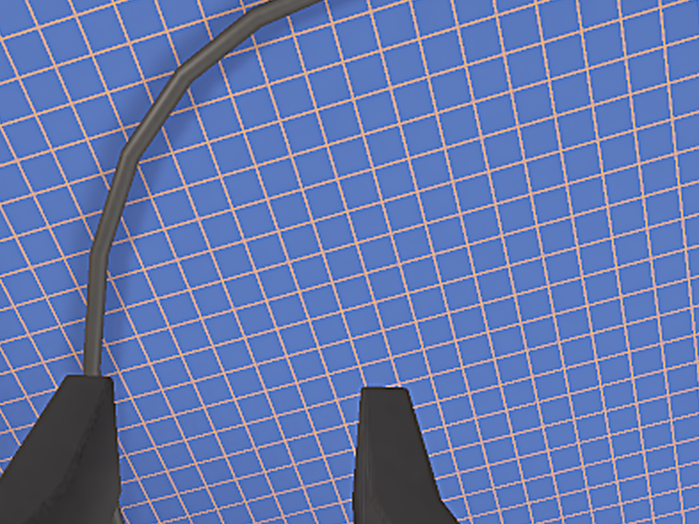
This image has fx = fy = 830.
**Question:** Give me the range from the camera to the spot at pixel column 607, row 180. Give it in centimetres. Answer in JSON.
**Answer:** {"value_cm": 24.2}

**Question:** Which is closer to the camera if you compare the spot at pixel column 418, row 112 and the spot at pixel column 322, row 459? Answer in JSON.
**Answer:** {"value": "spot at pixel column 418, row 112"}

**Question:** Depth-wise, which is further back, the spot at pixel column 694, row 325 or the spot at pixel column 95, row 73? Answer in JSON.
**Answer:** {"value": "spot at pixel column 694, row 325"}

**Question:** How much distance separates the camera from the spot at pixel column 594, row 89? Give it in centimetres. Answer in JSON.
**Answer:** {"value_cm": 23.0}

